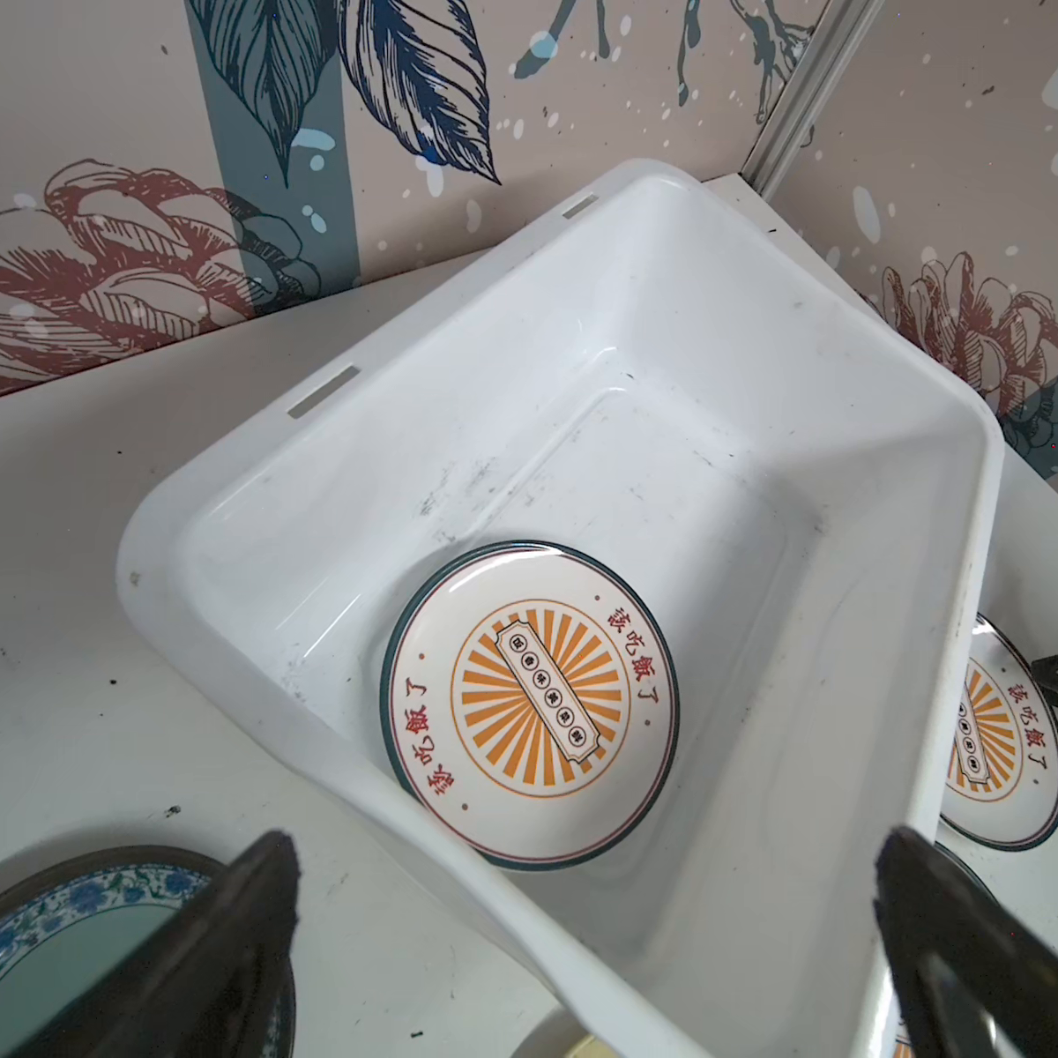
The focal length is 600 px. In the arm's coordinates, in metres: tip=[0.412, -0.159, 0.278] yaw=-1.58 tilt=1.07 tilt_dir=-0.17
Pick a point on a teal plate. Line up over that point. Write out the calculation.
Teal plate: at (57, 931)
Spot straight below the gripper: (477, 898)
Offset right in the picture ≈ -0.159 m
Offset up in the picture ≈ -0.007 m
Picture right, in the arm's axes = (cos(yaw), sin(yaw)) = (cos(-1.58), sin(-1.58)) = (-0.009, -1.000)
Picture up, in the arm's axes = (-sin(yaw), cos(yaw)) = (1.000, -0.009)
Move = offset right × picture right + offset up × picture up = -0.159 × (-0.009, -1.000) + (-0.007) × (1.000, -0.009) = (-0.006, 0.159) m
Target = tip + move = (0.412, -0.159) + (-0.006, 0.159) = (0.406, 0.000) m
Length of the move = √((-0.006)² + 0.159²) = 0.159 m
Lined up already (within 0.02 m)? 0.159 ≥ 0.02, so no
